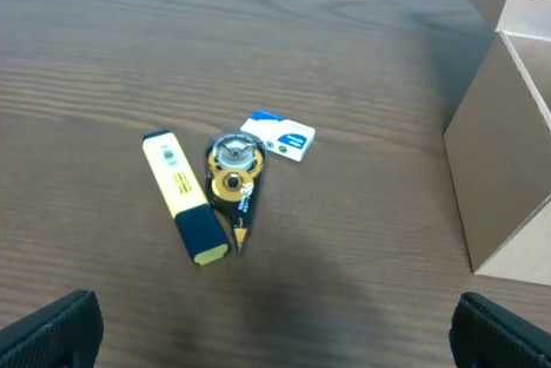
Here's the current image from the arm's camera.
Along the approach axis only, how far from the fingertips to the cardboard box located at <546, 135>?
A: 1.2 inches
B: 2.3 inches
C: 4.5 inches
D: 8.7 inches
C: 4.5 inches
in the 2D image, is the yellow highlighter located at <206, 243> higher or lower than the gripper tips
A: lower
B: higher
B: higher
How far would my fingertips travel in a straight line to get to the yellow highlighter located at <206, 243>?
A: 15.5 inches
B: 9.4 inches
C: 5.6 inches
C: 5.6 inches
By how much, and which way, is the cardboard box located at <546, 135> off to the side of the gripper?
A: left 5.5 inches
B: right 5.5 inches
B: right 5.5 inches
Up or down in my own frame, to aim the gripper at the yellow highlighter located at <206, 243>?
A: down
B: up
A: down
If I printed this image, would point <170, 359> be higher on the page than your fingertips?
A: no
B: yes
A: no
